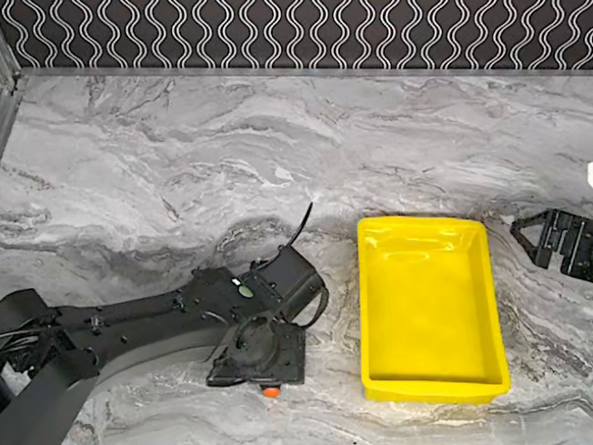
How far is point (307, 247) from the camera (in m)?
1.014
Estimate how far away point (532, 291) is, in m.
0.963
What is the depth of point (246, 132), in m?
1.148
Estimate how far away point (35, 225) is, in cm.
102.9
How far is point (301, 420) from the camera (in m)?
0.856
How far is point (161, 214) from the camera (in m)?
1.043
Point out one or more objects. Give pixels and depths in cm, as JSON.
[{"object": "yellow plastic bin", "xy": [434, 327], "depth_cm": 90.5}]
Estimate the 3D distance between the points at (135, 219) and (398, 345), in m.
0.436
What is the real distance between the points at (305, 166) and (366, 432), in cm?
42.1
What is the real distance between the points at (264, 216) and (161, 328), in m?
0.500
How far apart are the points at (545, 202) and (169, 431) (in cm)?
64.5
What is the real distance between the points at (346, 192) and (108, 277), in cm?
38.0
